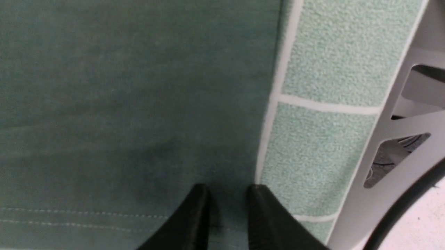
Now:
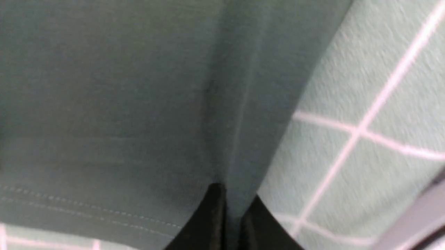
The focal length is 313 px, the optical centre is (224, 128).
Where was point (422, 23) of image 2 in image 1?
out of view
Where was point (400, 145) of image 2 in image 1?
[318, 104]
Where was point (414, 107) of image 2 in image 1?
[319, 61]
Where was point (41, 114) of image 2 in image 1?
out of view
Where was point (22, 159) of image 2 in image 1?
out of view
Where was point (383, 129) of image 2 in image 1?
[296, 90]
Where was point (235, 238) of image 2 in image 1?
on the gripper
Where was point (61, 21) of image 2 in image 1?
out of view
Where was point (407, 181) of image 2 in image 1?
[338, 141]
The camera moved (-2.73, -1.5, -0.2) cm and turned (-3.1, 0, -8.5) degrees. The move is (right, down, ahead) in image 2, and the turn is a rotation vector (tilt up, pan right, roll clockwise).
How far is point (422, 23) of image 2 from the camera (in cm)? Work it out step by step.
Same point in image 1: out of view, so can't triangulate
Depth by eye ≈ 8.6 cm
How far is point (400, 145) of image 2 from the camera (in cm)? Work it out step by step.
Same point in image 1: (318, 104)
Lens distortion: small
Corrected for the turn = (318, 104) rotated by (3.1, 0, 8.5) degrees = (322, 101)
Shift in x = 322 - 400 = -78 px
Pixels from centre = 322 - 224 = 98 px
Depth = (focal length · move right - pixels from centre · move ahead) / shift = (313 · (-2.73) - 98 · (-0.2)) / (-78) = (-854.49 - (-19.6)) / (-78) = -834.89 / (-78) = 10.7 cm
